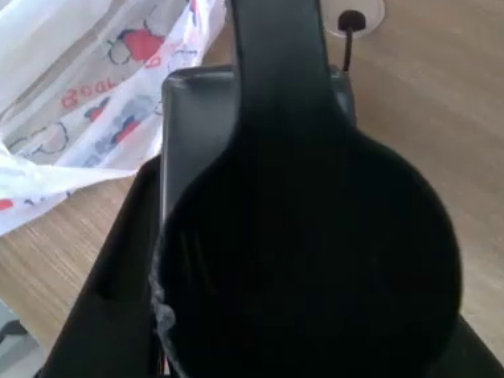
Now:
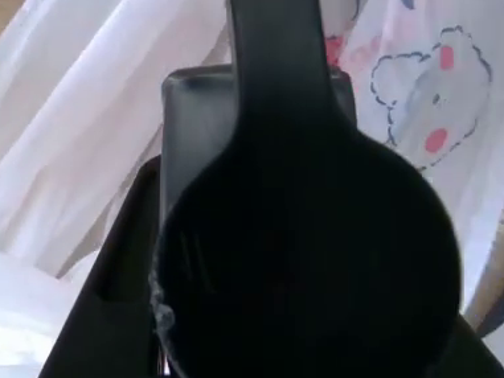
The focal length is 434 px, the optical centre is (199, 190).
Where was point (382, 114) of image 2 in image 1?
hidden
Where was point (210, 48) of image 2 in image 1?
[89, 27]
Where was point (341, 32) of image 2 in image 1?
[165, 33]
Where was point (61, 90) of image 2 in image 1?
out of view
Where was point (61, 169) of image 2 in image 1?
out of view
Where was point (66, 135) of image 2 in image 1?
out of view
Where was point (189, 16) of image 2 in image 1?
[73, 3]
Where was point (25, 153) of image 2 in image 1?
out of view
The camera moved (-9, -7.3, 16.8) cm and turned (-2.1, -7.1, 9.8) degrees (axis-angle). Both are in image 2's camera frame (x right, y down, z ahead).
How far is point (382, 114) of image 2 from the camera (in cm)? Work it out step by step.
Match in image 1: hidden, so can't triangulate
Estimated depth ≈ 21.2 cm
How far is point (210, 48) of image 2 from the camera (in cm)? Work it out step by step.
Match in image 1: (89, 27)
Lens distortion: small
With the camera's turn undone = (89, 27) rotated by (2.1, 7.1, -9.8) degrees = (117, 30)
Disparity in x = 117 − 210 = -93 px
Pixels from centre = 117 − 199 = -82 px
Depth = (focal length × move right − pixels from centre × move ahead) ÷ disparity = (434 × (-9) − (-82) × 16.8) ÷ (-93) = (-3906 − (-1377.6)) ÷ (-93) = -2528.4 ÷ (-93) = 27.2 cm
